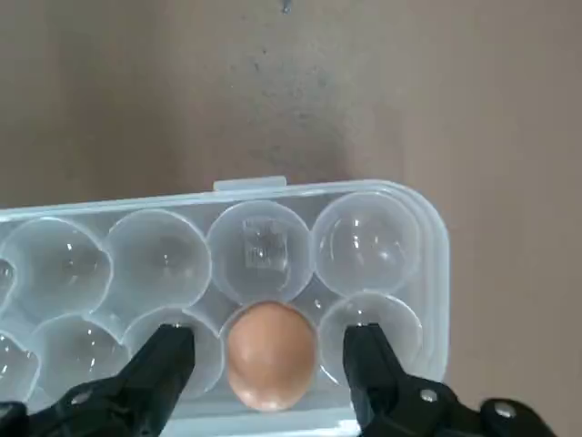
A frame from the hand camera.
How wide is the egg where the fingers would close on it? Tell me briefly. The egg: about 3.9cm.
